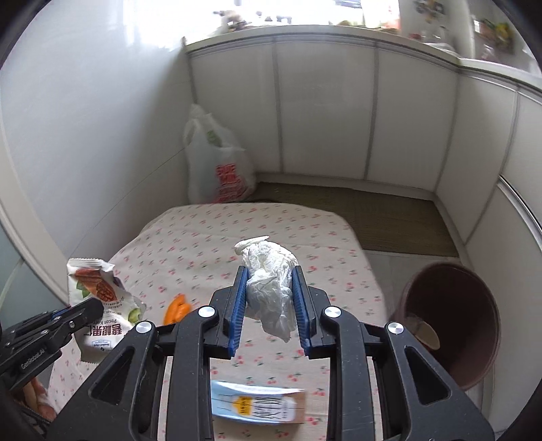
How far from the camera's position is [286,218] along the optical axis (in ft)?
1.550

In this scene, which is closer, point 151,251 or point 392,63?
point 151,251

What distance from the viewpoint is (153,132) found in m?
0.640

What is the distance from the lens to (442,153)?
68.4 centimetres

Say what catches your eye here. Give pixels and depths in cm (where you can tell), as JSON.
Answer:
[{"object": "crumpled tissue", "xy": [271, 288], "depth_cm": 10.3}, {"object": "table", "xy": [189, 237], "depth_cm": 45.1}, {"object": "light-blue packet", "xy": [257, 405]}]

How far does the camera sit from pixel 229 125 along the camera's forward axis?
0.880m

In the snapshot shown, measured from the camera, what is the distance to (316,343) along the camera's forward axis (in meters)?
0.066

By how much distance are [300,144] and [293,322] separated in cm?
87.5

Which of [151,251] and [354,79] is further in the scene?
[354,79]

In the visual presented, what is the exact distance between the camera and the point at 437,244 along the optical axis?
67.5cm

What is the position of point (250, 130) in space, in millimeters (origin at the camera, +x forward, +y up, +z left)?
(880, 412, 96)

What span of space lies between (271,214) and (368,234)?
475 mm

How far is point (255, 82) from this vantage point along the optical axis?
729 mm

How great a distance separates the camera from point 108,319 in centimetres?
12.2

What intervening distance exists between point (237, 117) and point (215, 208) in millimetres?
540

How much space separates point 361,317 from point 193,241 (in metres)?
0.367

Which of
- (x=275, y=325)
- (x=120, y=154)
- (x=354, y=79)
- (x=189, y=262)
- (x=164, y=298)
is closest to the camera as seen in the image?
(x=275, y=325)

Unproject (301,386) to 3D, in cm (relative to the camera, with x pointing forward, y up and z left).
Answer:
(21.2, -21.8, -4.0)
